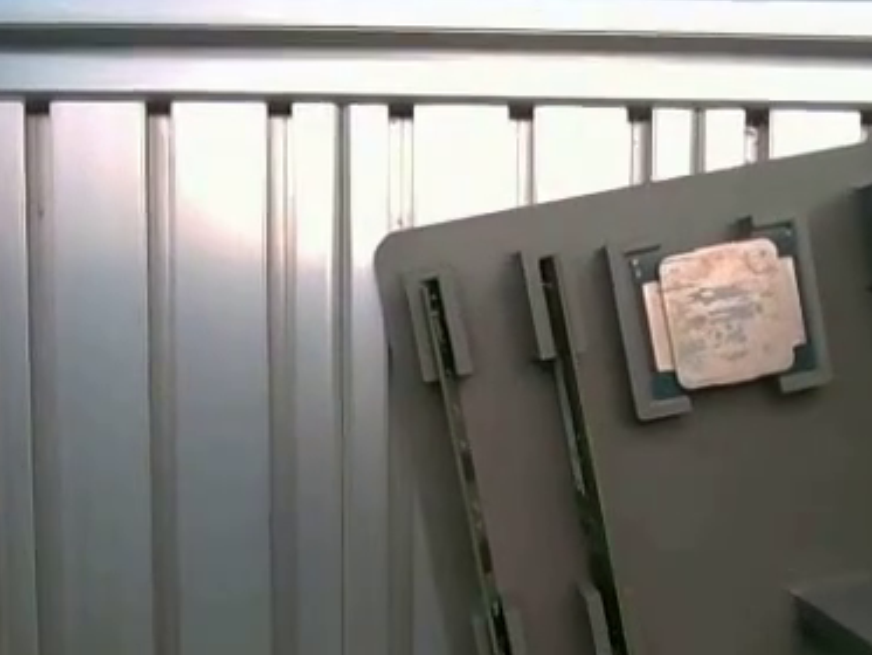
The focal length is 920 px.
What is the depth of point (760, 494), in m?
0.31
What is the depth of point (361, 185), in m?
0.31
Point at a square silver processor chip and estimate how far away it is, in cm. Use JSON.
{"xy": [732, 305], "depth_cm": 29.1}
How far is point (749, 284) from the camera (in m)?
0.29
